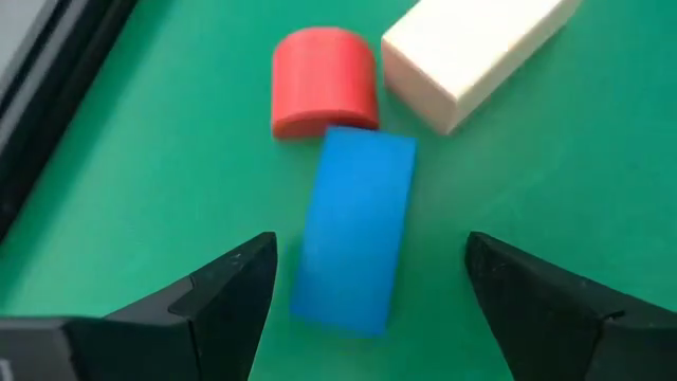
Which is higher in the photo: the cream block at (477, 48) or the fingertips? the cream block at (477, 48)
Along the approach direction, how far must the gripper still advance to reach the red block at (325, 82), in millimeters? about 13 millimeters
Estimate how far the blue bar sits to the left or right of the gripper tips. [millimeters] left 6 millimeters
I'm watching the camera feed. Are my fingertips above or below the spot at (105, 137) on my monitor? below
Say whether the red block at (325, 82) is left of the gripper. yes
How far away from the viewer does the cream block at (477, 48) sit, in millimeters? about 88 millimeters
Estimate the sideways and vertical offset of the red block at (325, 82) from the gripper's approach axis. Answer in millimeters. left 15 millimeters, up 52 millimeters
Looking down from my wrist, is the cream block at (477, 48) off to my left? no
